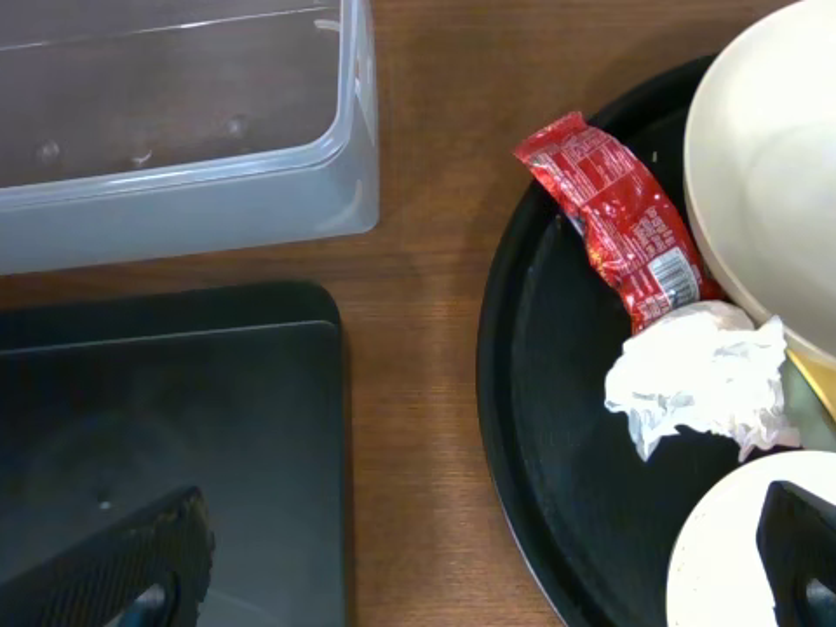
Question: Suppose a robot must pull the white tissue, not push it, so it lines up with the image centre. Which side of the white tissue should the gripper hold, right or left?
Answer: left

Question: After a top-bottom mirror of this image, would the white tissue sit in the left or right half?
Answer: right

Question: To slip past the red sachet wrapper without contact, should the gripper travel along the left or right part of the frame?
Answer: left

